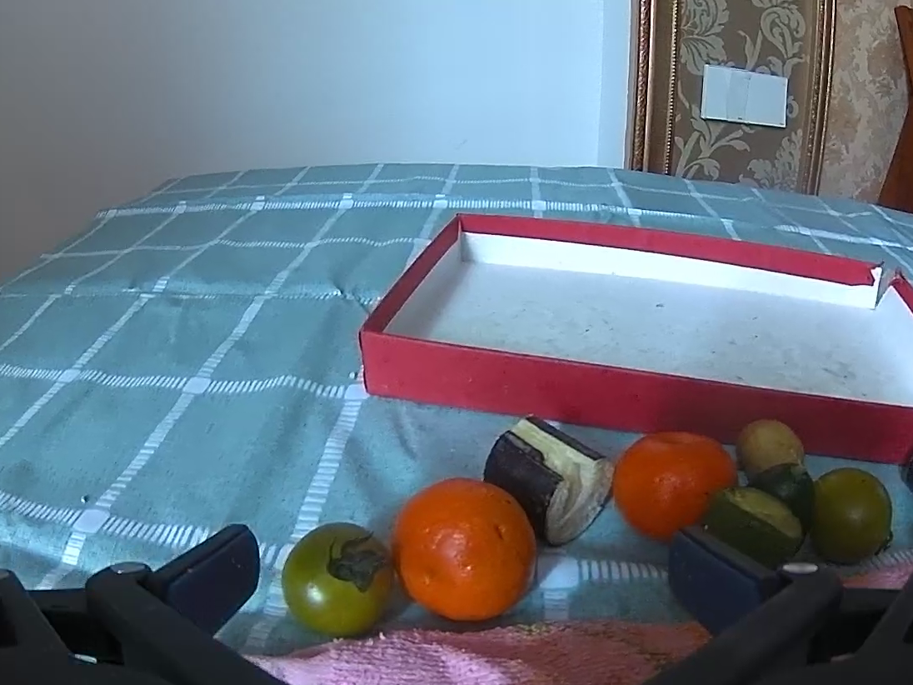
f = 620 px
- Before I do anything, I need to know how wide the olive-green round fruit at (336, 572) is. (in meters)
- 0.031 metres.
- In this picture, how far from the camera is the olive-green round fruit at (336, 572), in meters?
- 0.161 metres.
- The orange at (465, 545) width, in meters?
- 0.041 metres.
- What's the depth of the pink towel at (590, 662) in this frame, in meters?
- 0.148 metres.
